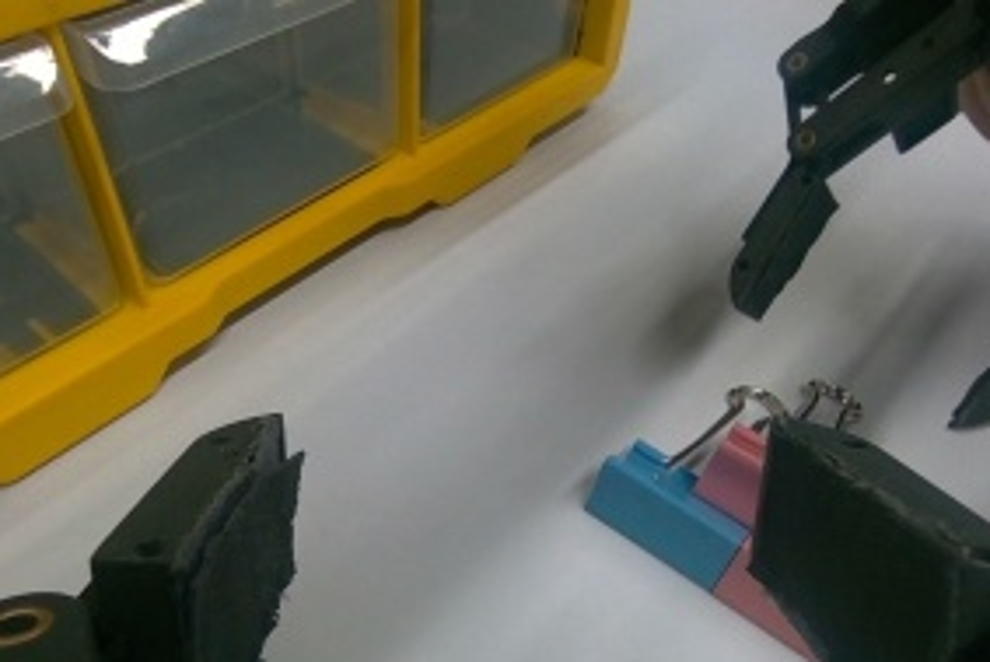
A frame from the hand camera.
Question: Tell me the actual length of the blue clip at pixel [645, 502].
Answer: I'd guess 4.0 centimeters.

